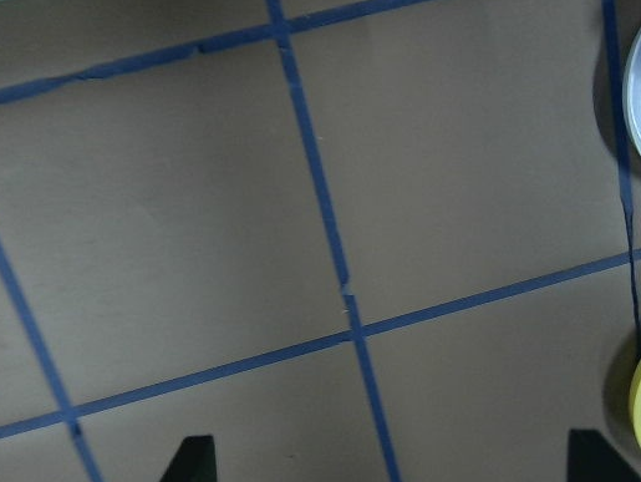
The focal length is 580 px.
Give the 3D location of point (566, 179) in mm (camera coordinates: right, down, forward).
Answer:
(199, -49, 456)

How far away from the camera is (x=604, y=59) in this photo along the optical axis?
1.414ft

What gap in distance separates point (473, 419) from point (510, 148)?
0.241 metres

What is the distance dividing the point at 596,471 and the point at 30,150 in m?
0.406

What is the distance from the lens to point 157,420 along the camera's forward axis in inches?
18.93

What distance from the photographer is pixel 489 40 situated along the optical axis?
419 millimetres

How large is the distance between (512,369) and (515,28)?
28.4cm

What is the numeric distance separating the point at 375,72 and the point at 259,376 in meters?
0.259

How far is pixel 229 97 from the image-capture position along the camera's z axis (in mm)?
414

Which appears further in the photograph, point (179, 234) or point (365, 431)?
point (365, 431)

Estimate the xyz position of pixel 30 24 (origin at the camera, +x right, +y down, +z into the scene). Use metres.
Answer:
(-0.193, -0.144, 0.389)

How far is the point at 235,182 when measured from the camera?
0.432 meters

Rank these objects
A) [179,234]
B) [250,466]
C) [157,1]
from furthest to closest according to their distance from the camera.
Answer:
[250,466]
[179,234]
[157,1]

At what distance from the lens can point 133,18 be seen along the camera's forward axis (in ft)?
1.292

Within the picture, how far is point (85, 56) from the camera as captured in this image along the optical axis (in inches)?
15.66

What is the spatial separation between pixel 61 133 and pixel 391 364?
1.018ft

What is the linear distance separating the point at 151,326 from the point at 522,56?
0.352 meters

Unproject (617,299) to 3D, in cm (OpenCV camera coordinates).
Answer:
(25.9, 5.1, 49.0)

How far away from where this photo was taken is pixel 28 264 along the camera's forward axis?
0.435 metres

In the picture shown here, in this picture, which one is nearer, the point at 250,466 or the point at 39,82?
the point at 39,82

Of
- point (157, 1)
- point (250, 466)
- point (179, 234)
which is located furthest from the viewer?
point (250, 466)

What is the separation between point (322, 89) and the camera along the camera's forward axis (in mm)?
418

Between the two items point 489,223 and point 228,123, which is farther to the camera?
point 489,223
